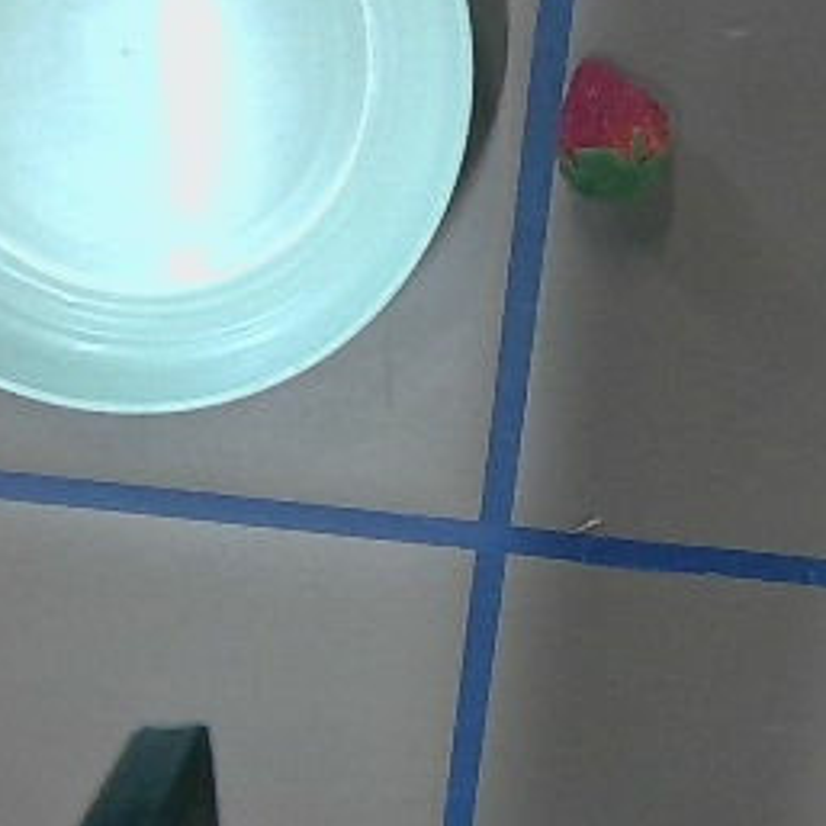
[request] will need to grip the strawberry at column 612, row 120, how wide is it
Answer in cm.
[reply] 2.9cm
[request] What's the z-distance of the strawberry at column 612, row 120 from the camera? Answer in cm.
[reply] 39.9cm
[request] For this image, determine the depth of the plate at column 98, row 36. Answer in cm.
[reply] 41.3cm
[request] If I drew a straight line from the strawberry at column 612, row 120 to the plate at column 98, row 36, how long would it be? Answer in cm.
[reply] 14.4cm
